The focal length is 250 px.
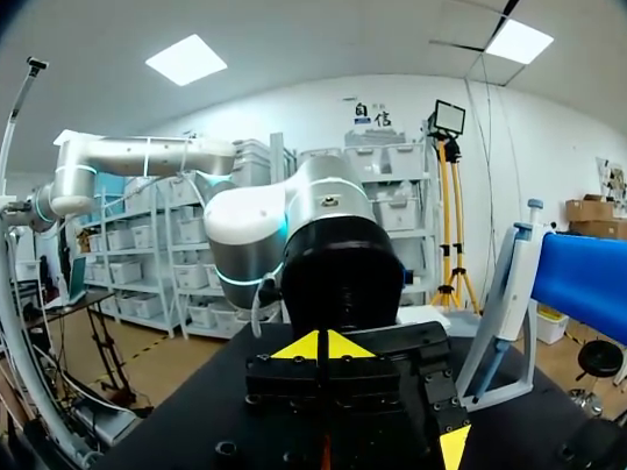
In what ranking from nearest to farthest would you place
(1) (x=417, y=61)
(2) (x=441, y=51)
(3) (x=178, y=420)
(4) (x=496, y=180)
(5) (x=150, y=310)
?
(3) (x=178, y=420)
(2) (x=441, y=51)
(1) (x=417, y=61)
(4) (x=496, y=180)
(5) (x=150, y=310)

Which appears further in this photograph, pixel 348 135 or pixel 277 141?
pixel 348 135

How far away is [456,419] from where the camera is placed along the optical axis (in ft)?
0.286

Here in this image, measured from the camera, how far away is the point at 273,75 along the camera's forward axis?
2.142m

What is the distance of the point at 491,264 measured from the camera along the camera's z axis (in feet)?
6.681

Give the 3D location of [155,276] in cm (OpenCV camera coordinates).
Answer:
(-208.3, 51.7, 270.6)

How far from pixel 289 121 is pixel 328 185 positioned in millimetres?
2408

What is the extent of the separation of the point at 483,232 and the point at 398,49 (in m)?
1.979

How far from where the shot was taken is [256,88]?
2.375m

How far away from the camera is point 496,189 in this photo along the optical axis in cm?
201.0

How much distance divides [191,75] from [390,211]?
2245 mm

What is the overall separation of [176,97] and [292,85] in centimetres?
135.1

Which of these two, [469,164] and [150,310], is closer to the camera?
[469,164]

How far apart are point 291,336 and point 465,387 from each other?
1.518 ft

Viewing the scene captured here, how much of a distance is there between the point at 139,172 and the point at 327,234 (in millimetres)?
585

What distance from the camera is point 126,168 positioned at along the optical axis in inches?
17.36

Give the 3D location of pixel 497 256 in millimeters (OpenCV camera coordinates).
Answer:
(1900, 206, 2018)

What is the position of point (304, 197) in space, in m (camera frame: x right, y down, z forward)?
(-0.010, -0.040, 0.257)

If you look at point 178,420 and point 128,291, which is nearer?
point 178,420

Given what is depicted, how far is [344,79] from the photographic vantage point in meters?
2.234

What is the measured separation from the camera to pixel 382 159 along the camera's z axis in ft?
5.715

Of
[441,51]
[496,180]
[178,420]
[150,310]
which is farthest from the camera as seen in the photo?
[150,310]

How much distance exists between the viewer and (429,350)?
12.5 centimetres
